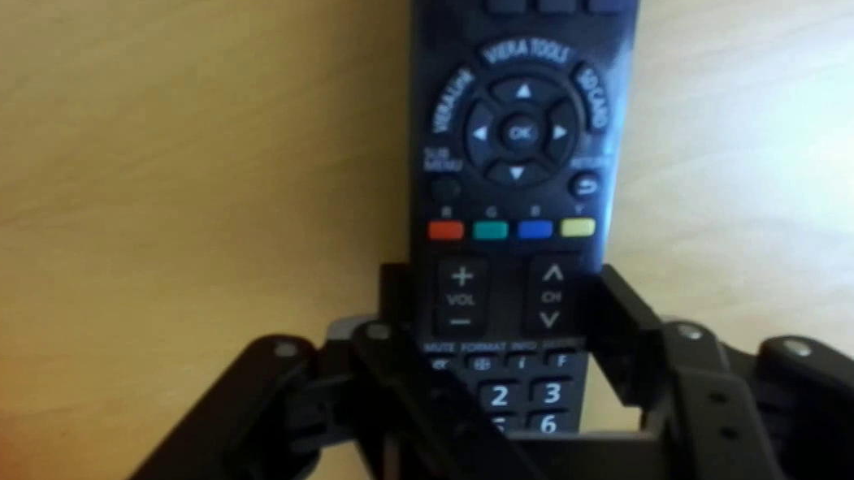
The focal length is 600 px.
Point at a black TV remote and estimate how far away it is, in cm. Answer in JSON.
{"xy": [526, 9], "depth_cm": 12.3}
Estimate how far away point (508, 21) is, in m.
0.123
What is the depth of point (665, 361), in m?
0.112
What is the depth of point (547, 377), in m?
0.155
